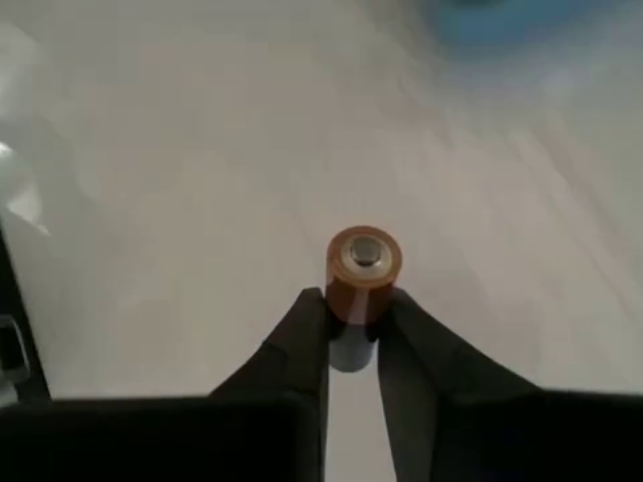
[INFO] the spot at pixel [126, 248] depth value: 12.3 inches
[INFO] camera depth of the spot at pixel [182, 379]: 11.4 inches
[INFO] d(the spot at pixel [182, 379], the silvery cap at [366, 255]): 9.4 inches
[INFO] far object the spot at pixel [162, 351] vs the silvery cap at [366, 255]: the spot at pixel [162, 351]
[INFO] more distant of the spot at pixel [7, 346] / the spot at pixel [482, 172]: the spot at pixel [7, 346]
